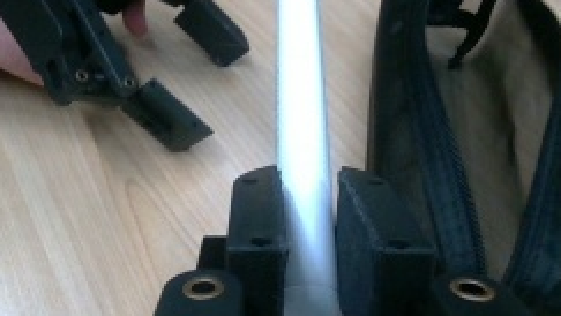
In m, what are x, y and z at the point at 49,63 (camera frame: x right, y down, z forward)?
(-0.096, -0.039, 0.207)

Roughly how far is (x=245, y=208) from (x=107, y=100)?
14.8 cm

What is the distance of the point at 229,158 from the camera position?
10.04 inches

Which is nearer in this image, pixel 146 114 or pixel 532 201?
pixel 532 201

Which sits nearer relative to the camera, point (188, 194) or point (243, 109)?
point (188, 194)

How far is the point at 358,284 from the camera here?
84 millimetres

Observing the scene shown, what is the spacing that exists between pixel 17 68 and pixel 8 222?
7.1cm

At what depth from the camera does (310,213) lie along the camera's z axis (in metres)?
0.11

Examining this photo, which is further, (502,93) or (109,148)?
(502,93)

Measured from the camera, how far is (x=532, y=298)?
0.512ft

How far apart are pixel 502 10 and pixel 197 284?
0.26 metres

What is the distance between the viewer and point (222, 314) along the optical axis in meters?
0.07

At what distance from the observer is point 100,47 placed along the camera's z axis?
213 millimetres

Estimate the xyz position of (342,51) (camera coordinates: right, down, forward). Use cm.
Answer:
(3.8, -6.6, 32.0)

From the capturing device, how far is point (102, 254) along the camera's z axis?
8.35 inches

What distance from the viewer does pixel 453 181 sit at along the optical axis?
6.48 inches

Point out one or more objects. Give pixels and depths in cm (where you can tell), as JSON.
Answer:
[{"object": "open black mesh pencil pouch", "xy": [474, 130]}, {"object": "white marker", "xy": [301, 95], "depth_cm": 14.1}]
